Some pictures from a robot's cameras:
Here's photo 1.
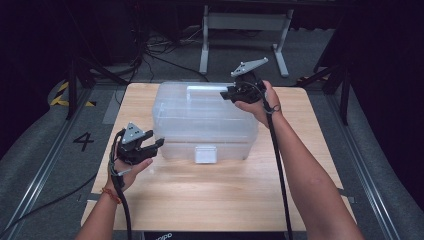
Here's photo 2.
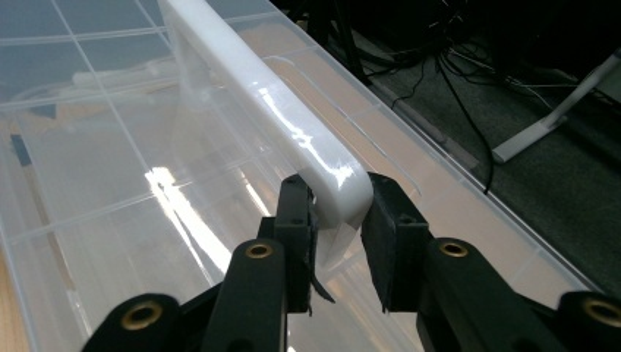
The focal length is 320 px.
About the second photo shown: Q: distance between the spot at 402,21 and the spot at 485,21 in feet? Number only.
1.8
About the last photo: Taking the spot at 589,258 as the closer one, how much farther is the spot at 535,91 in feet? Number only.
1.5
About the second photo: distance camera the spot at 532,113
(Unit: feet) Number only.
4.8
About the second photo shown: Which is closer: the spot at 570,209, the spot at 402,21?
spot at 570,209
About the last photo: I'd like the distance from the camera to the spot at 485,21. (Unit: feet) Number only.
5.5
